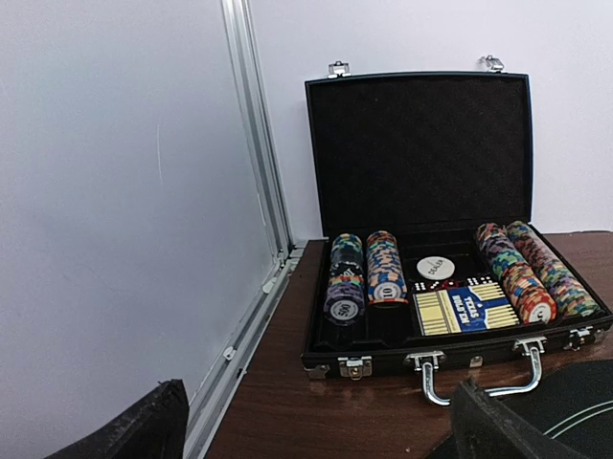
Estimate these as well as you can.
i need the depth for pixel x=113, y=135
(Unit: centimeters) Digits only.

21.9

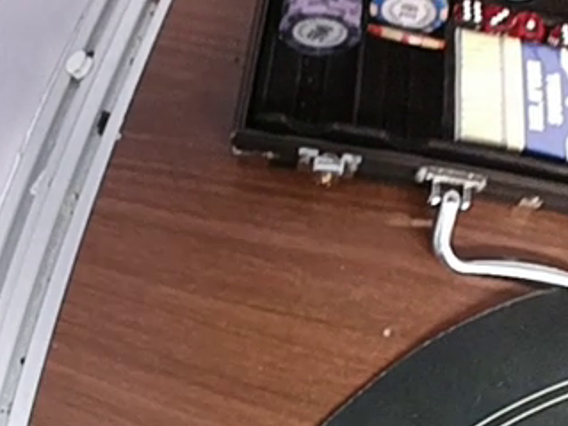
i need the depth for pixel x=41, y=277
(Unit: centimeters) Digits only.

28.8

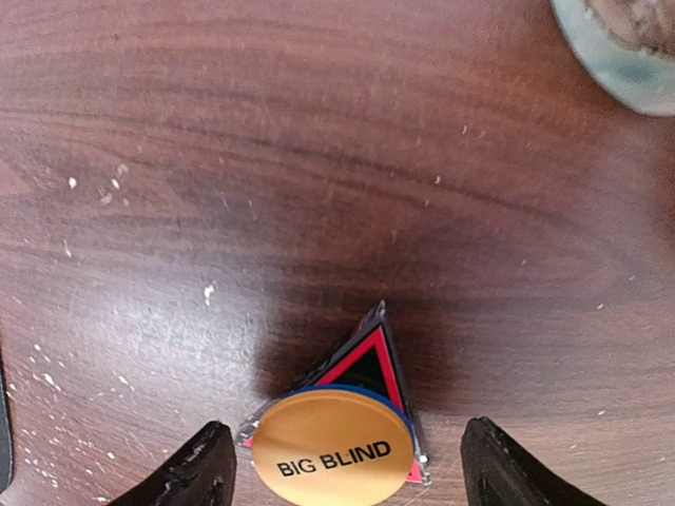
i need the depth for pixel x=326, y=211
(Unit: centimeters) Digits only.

10.0

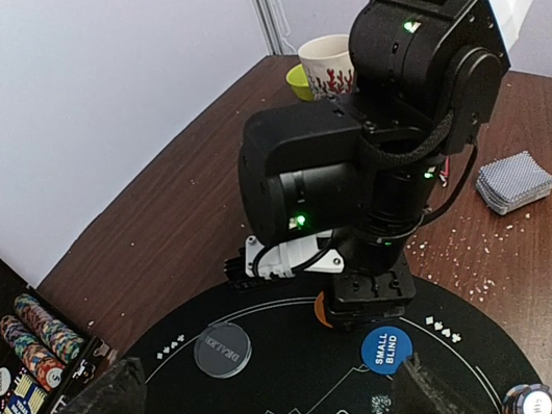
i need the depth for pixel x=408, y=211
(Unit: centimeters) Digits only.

20.8

